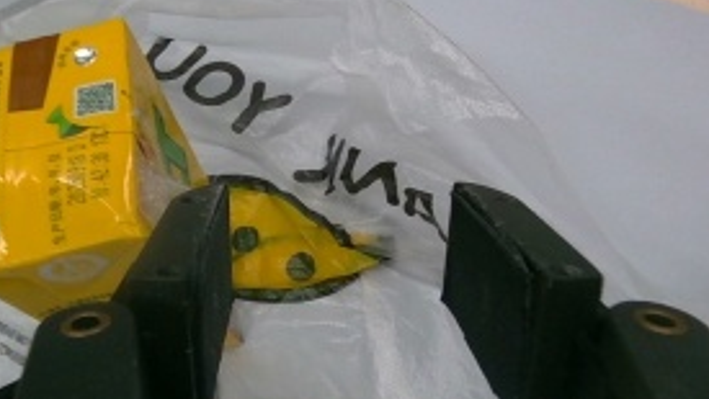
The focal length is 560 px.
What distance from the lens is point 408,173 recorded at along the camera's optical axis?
0.215 meters

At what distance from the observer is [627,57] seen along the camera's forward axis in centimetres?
26.7

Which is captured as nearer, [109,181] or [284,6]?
[109,181]

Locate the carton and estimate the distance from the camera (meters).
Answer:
[65, 145], 0.122 meters

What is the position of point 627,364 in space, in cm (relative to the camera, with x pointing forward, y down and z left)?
(6.6, 1.9, -3.1)

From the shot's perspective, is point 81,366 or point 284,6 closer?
point 81,366

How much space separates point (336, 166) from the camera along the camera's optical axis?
23.2cm

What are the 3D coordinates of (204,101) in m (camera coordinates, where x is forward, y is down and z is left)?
(0.245, -0.043, 0.067)

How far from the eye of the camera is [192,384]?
73 millimetres

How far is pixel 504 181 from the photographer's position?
233 millimetres

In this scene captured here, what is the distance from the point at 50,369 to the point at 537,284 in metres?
0.060

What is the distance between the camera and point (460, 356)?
20.4 centimetres

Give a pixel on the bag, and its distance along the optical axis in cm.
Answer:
(408, 96), 20.2 cm

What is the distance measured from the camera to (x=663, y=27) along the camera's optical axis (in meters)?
0.275

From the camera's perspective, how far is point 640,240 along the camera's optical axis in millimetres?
226

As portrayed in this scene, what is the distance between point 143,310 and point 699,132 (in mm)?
252

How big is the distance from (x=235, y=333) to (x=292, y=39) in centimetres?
13.0

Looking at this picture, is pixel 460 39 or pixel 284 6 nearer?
pixel 284 6

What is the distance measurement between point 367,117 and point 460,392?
10.4 centimetres
